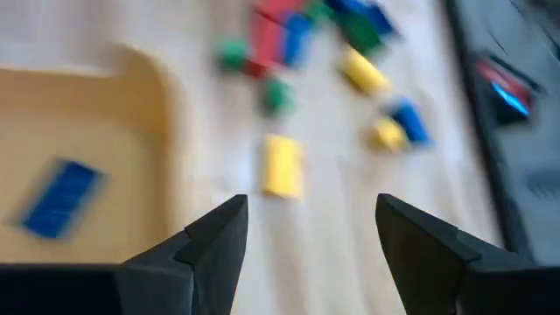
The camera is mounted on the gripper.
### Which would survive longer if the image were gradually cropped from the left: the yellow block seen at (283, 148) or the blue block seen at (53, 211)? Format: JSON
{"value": "the yellow block"}

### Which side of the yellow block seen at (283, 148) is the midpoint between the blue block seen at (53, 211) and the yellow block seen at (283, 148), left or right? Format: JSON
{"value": "left"}

